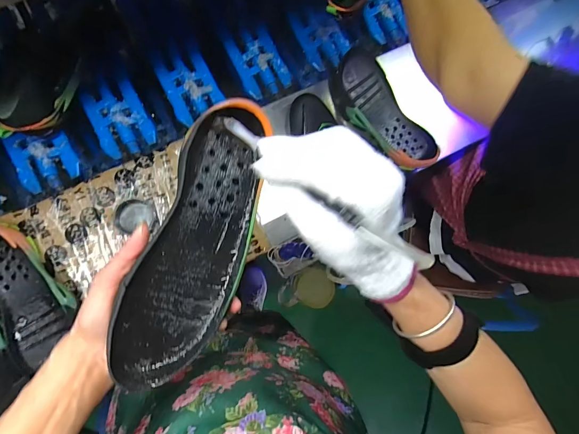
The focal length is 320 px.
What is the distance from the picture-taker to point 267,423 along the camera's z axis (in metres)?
0.30

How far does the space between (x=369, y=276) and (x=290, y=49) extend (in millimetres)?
744

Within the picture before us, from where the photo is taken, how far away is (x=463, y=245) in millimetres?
668

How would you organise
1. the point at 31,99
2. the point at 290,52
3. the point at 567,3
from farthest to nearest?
the point at 567,3, the point at 290,52, the point at 31,99

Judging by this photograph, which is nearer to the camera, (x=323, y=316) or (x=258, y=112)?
(x=258, y=112)

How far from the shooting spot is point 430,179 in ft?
2.50

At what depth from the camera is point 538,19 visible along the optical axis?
111.7 centimetres

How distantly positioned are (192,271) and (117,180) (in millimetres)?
326

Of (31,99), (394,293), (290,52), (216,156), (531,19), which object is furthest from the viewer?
(531,19)

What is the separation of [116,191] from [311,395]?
43.1 cm

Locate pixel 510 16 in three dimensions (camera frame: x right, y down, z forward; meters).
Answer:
(0.826, -0.748, 1.206)

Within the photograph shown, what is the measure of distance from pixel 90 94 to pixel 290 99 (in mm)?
351

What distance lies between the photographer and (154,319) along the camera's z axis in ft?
0.93

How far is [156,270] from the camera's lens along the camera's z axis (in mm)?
282

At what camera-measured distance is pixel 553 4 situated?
1.07m

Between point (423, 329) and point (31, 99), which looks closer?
point (423, 329)

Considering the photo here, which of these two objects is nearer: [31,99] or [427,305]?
[427,305]

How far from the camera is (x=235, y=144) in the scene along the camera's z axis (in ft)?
1.02

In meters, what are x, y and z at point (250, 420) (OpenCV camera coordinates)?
(-0.037, 0.194, 0.308)

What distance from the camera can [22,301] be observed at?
48.7 cm

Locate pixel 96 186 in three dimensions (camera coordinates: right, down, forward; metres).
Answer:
(-0.317, -0.049, 0.529)

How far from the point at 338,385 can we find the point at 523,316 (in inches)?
23.85

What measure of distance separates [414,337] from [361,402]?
1023 mm
